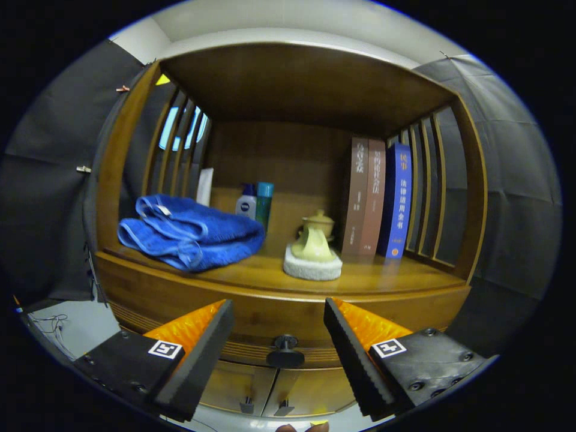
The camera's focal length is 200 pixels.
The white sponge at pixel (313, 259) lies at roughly 21.4 centimetres from the camera.
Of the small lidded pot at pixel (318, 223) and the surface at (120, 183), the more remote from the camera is the small lidded pot at pixel (318, 223).
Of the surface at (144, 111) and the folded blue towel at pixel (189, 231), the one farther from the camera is the surface at (144, 111).
